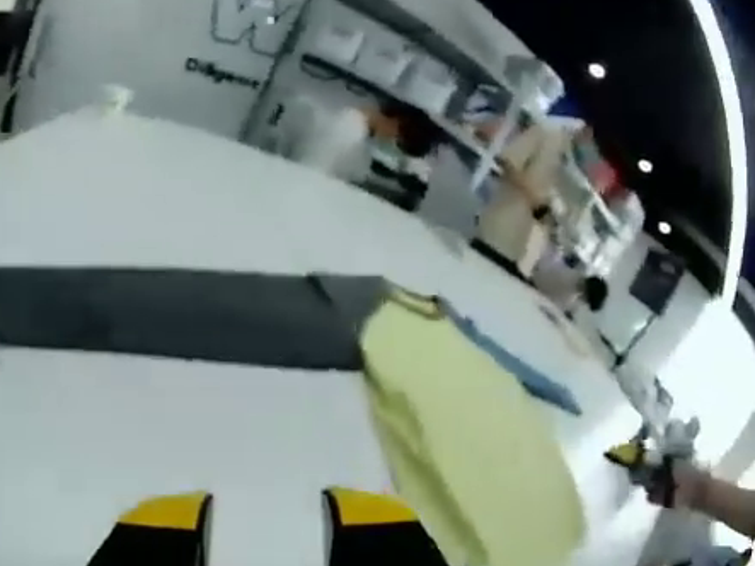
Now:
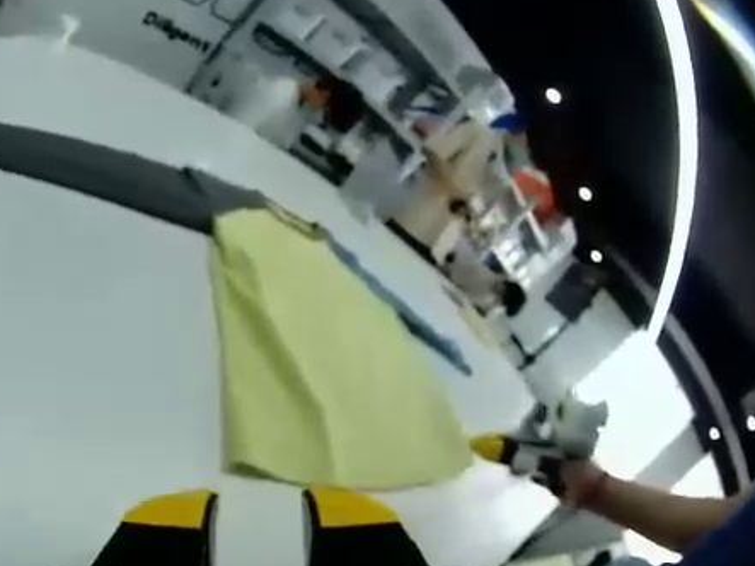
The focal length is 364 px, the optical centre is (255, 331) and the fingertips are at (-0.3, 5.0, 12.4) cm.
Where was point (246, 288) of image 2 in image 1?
[415, 440]
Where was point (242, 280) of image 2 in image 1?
[407, 427]
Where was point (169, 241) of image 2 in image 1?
[321, 393]
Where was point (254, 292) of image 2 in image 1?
[423, 442]
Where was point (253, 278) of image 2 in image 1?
[414, 420]
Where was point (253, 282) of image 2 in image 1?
[416, 426]
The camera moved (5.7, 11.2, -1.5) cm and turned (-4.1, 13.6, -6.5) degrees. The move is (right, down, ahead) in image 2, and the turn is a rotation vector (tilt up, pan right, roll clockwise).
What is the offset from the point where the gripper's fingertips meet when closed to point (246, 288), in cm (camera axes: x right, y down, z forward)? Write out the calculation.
In image 1: (415, 440)
Lens distortion: too large to triangulate
Depth: about 29.7 cm
Right of the camera = (x - centre x) * depth / focal length = (246 - 255) * 29.7 / 364 = -0.7 cm
Down from the camera = (y - centre y) * depth / focal length = (288 - 331) * 29.7 / 364 = -3.5 cm
From the fingertips = (right, down, depth) - fingertips = (-0.7, -3.5, 29.7) - (-0.3, 5.0, 12.4) = (-0.4, -8.5, 17.3) cm
Would closing now pinch that exact spot? no
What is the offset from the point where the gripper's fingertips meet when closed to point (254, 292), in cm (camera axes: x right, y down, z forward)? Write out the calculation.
In image 1: (423, 442)
Lens distortion: too large to triangulate
Depth: about 29.8 cm
Right of the camera = (x - centre x) * depth / focal length = (254 - 255) * 29.8 / 364 = -0.1 cm
Down from the camera = (y - centre y) * depth / focal length = (292 - 331) * 29.8 / 364 = -3.2 cm
From the fingertips = (right, down, depth) - fingertips = (-0.1, -3.2, 29.8) - (-0.3, 5.0, 12.4) = (0.2, -8.2, 17.4) cm
Would closing now pinch that exact spot? no
